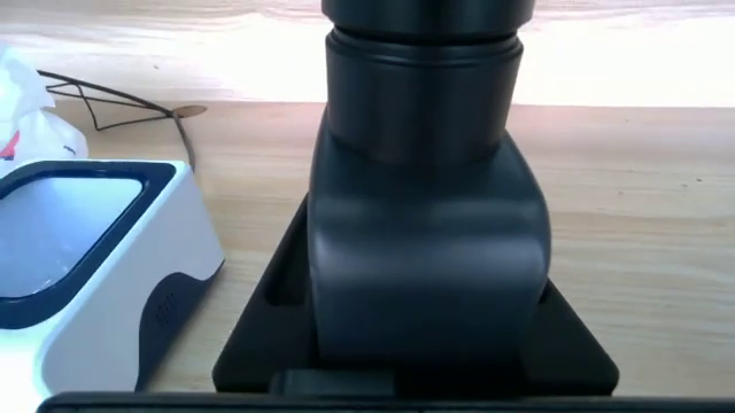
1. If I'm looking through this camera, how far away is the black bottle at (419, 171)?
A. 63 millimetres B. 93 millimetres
A
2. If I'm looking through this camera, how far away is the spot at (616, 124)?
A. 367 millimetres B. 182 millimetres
A
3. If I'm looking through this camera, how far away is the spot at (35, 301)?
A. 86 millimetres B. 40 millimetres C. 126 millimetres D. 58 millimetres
C
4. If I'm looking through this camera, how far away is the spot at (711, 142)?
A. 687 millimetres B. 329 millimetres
B
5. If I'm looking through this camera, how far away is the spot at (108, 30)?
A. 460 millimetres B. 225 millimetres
A
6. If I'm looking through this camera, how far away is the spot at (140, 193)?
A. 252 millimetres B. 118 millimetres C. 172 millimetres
C
